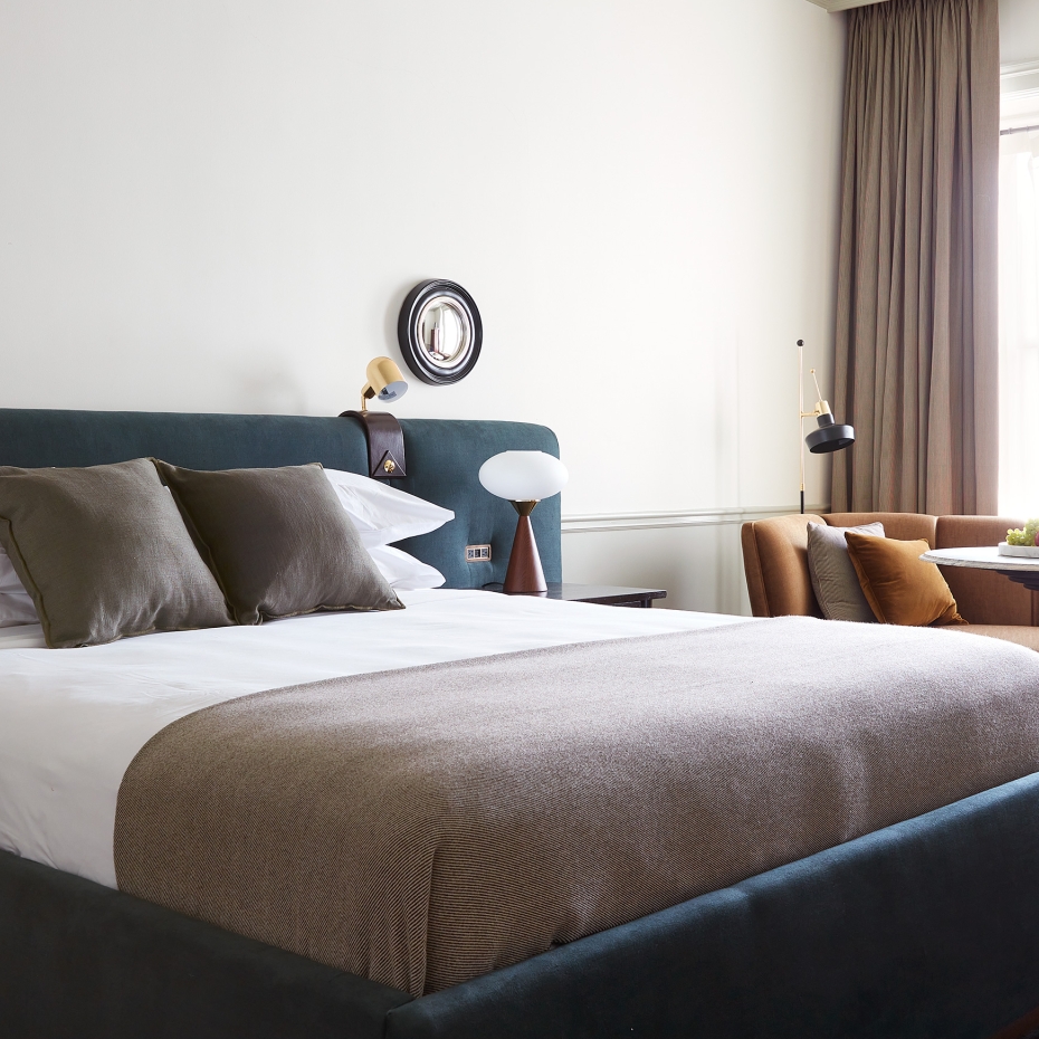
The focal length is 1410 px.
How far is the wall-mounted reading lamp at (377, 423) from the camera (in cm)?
407.8
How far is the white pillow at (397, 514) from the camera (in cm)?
370.3
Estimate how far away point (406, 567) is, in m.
3.707
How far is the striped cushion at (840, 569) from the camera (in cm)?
504.7
